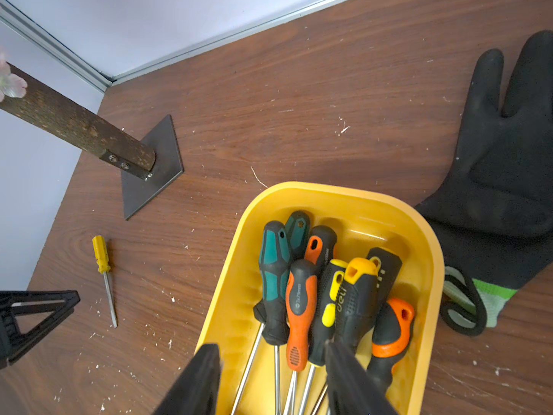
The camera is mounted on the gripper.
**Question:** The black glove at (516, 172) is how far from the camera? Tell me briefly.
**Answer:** Measured from the camera, the black glove at (516, 172) is 208 millimeters away.

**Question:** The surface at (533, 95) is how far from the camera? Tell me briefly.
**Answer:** Measured from the camera, the surface at (533, 95) is 215 millimeters away.

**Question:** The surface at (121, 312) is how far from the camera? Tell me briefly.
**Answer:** Measured from the camera, the surface at (121, 312) is 378 millimeters away.

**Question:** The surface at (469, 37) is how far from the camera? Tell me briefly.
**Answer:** Measured from the camera, the surface at (469, 37) is 276 millimeters away.

